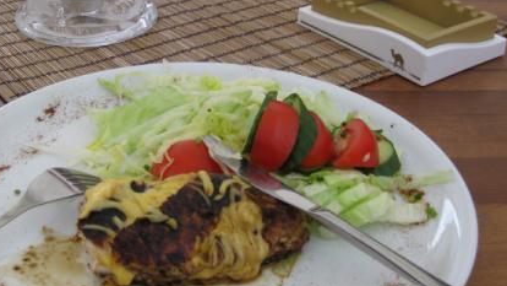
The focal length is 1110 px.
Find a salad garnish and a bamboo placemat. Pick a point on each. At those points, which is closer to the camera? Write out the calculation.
Salad garnish: pixel (263, 139), depth: about 59.8 cm
Bamboo placemat: pixel (187, 25), depth: about 85.1 cm
Depths: 59.8 < 85.1
Closer: salad garnish
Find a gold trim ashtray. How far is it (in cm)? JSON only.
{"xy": [403, 27], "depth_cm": 76.1}
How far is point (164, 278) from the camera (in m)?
0.54
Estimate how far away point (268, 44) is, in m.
0.81
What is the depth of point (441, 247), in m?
0.56
